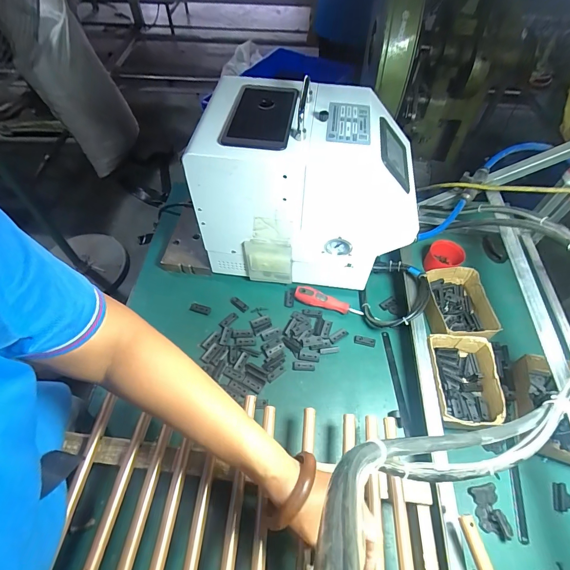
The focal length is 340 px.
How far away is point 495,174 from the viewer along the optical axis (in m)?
0.630

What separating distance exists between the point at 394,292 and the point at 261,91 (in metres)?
0.420

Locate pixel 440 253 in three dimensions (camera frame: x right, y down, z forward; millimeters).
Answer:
(322, -66, 709)

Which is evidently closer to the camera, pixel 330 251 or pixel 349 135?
pixel 349 135

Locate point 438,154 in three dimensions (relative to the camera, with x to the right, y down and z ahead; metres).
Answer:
(0.503, -0.430, 1.122)

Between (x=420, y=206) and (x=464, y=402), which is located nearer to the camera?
(x=464, y=402)

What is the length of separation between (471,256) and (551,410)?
1.556 feet

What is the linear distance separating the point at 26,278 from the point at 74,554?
1.332 feet

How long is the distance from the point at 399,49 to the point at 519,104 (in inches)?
54.54

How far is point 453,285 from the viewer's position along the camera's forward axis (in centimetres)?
66.9

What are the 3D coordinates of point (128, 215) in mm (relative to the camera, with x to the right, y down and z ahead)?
(-960, -428, 2094)

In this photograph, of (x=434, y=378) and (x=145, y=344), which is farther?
(x=434, y=378)

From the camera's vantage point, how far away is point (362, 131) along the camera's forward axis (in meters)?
0.496

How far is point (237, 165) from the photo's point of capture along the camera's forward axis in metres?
0.464

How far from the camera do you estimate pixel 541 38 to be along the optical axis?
0.768 metres

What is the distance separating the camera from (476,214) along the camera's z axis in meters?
0.623

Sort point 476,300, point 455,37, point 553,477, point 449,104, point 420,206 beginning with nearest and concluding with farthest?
point 553,477, point 476,300, point 420,206, point 455,37, point 449,104

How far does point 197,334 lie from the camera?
0.619 metres

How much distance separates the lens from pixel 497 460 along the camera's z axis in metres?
0.332

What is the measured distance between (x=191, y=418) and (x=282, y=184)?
32.0 centimetres

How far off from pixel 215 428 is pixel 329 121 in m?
0.435

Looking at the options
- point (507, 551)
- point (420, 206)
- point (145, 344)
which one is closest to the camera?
point (145, 344)

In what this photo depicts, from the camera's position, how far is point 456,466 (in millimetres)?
325
